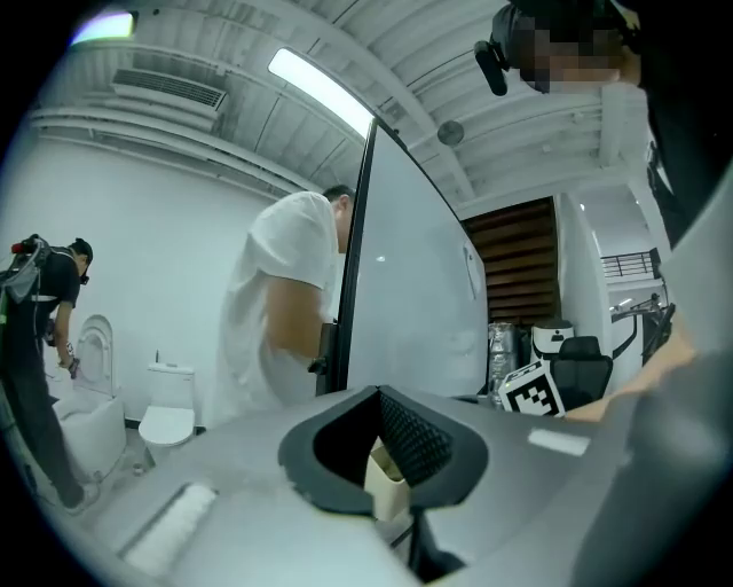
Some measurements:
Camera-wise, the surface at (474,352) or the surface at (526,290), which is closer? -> surface at (474,352)
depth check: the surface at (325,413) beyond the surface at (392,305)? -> no
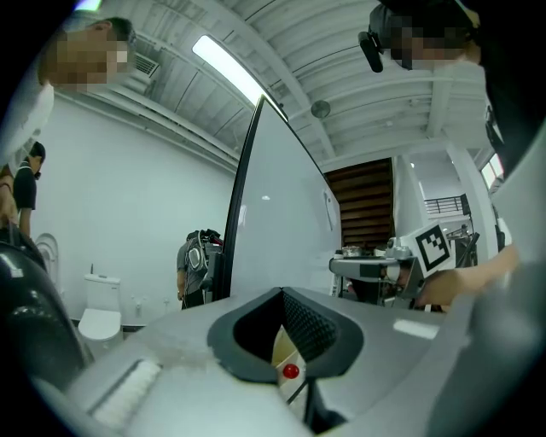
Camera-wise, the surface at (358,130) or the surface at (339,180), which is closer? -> surface at (358,130)
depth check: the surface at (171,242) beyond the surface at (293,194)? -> yes
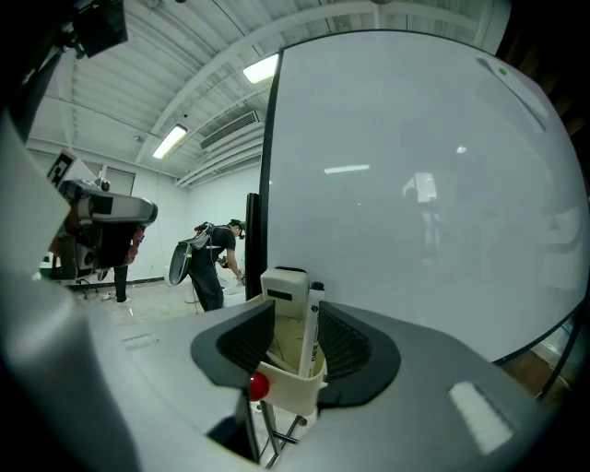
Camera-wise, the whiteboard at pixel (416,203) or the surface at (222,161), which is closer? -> whiteboard at pixel (416,203)
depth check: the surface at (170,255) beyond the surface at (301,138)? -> yes
